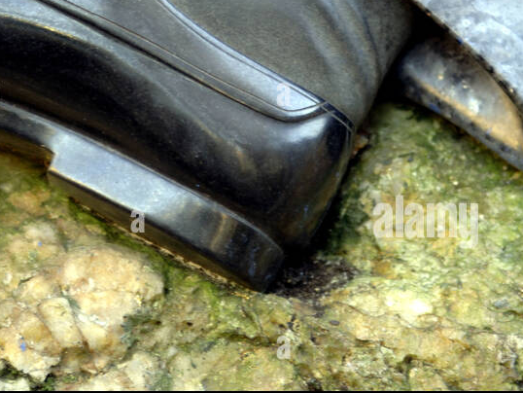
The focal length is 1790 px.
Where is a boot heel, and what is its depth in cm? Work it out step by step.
Location: (163, 212)
Edge pixels: (52, 149), (277, 270)
Apparent span = √((277 − 52)² + (270 − 149)²) = 255 px
True span ≈ 10.5 cm
Depth = focal length × true span ÷ apparent span = 1790 × 10.5 ÷ 255 = 73.7 cm
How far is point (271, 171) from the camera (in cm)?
72.5
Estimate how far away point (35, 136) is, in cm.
75.6
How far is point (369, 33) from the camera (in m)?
0.751
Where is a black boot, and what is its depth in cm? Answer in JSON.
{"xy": [97, 40], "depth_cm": 73.6}
